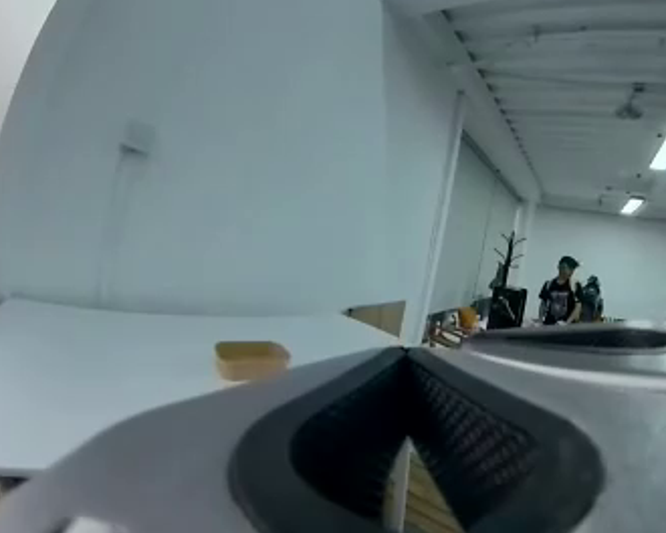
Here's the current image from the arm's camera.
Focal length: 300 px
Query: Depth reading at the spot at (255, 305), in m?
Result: 1.23 m from the camera.
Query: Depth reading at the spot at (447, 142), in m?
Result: 2.00 m from the camera.
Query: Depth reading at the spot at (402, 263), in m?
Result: 1.91 m from the camera.
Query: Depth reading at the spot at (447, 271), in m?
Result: 2.78 m from the camera.
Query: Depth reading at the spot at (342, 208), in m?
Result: 1.42 m from the camera.
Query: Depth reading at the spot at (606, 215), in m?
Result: 3.31 m from the camera.
